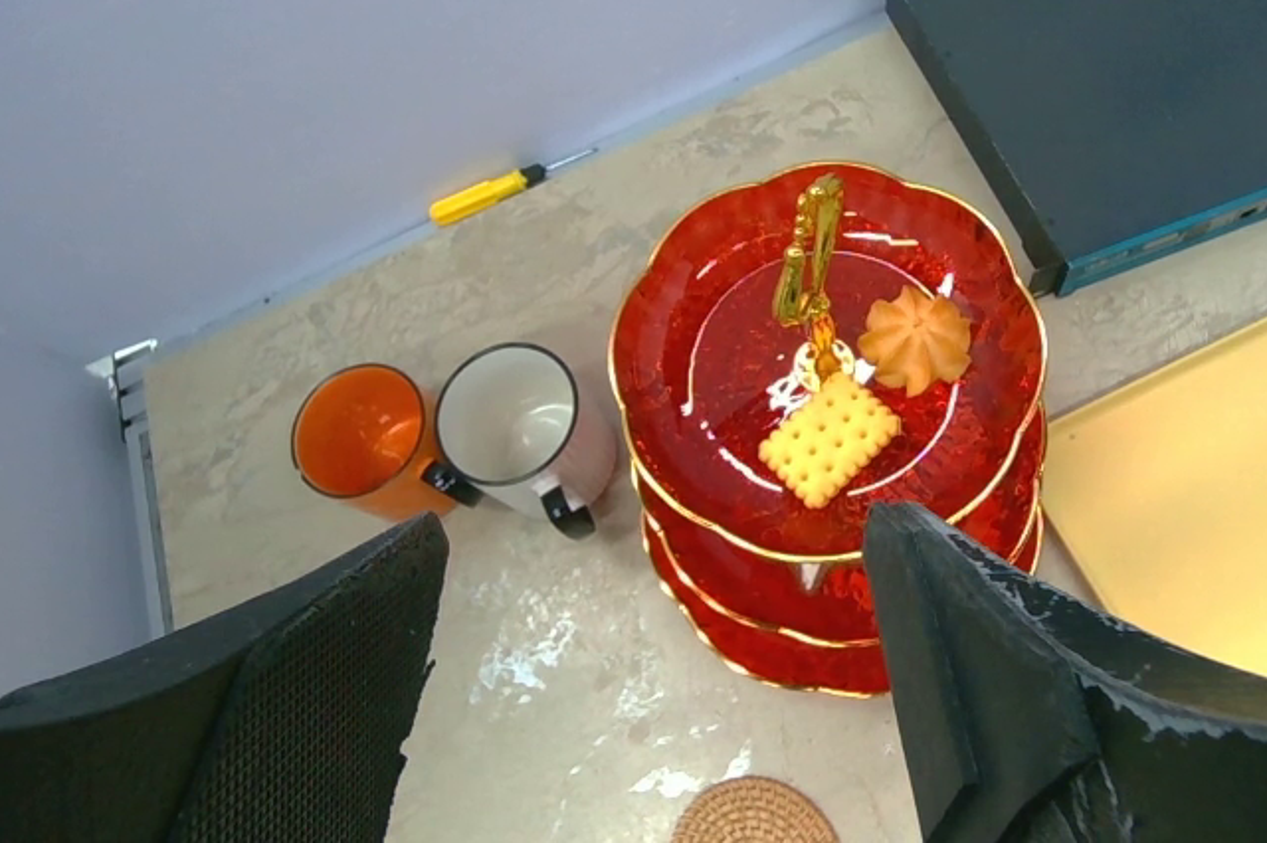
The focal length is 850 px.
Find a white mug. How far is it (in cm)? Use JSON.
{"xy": [511, 436], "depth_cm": 54.3}
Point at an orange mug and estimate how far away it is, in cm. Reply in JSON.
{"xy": [365, 442], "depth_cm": 57.3}
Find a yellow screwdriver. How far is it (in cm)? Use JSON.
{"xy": [499, 188], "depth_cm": 67.9}
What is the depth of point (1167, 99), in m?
0.56
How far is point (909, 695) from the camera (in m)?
0.12
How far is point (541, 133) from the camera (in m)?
0.68
